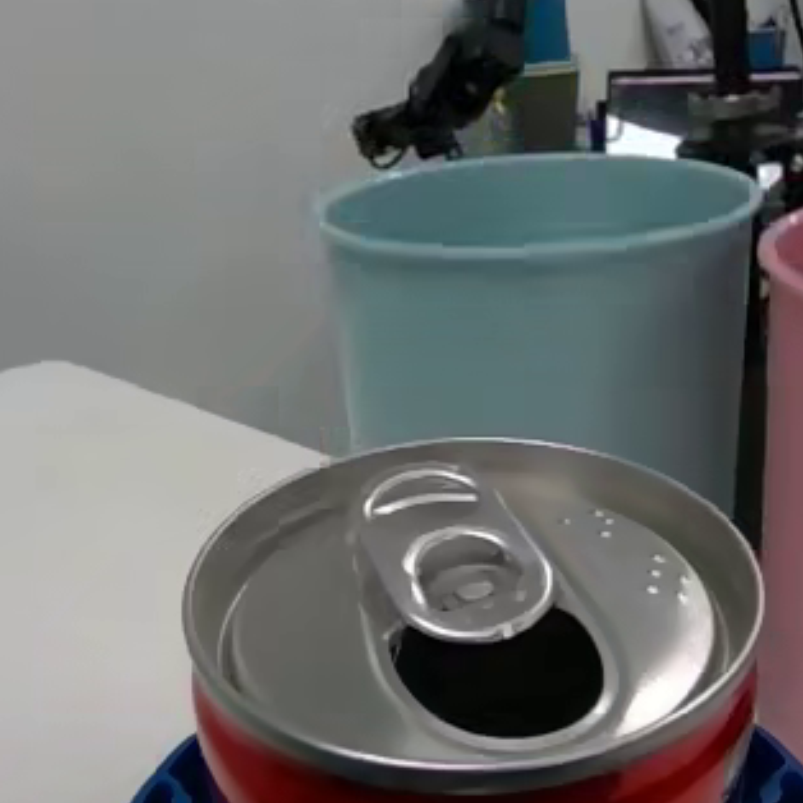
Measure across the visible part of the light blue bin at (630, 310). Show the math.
Real span ≈ 14.0 cm
Edges: (338, 303), (743, 338)
Apparent span = sqrt((743 - 338)^2 + (338 - 303)^2) = 407 px
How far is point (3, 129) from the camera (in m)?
1.340
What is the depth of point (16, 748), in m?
0.435
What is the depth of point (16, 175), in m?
1.368
